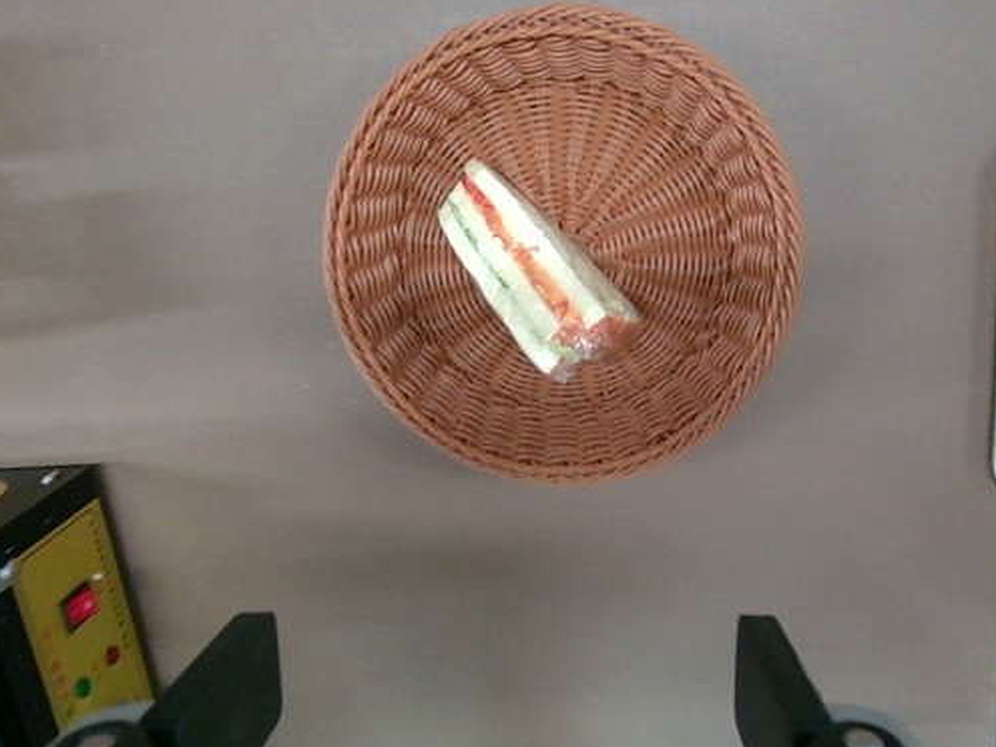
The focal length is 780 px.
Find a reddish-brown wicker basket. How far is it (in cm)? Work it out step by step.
Location: (617, 125)
Edges: (326, 243), (802, 243)
Apparent size = 802 - 326 = 476 px
Real size ≈ 29.0 cm
Distance = focal length * real size / apparent size = 780 * 29.0 / 476 = 47.5 cm
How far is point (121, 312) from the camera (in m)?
0.55
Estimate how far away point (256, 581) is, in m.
0.61
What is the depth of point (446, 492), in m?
0.59
